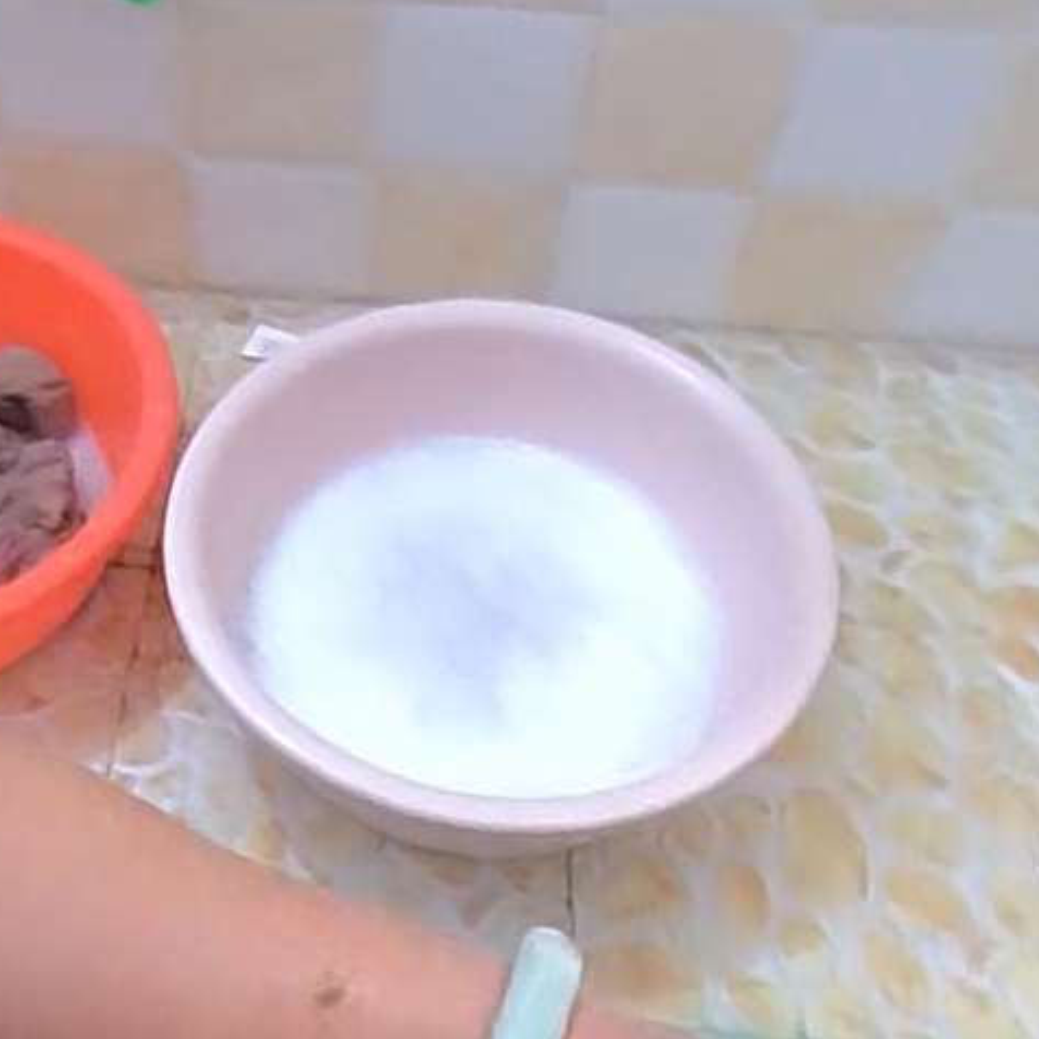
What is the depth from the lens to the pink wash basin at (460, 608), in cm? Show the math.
Edges: (164, 575), (839, 575)
Real span parallel to the image plane ≈ 45.3 cm
Span in the image = 839 − 164 = 675 px
Focal length ≈ 1400 px
Distance from the camera = focal length × real span ÷ span in the image = 1400 × 45.3 ÷ 675 = 94.0 cm
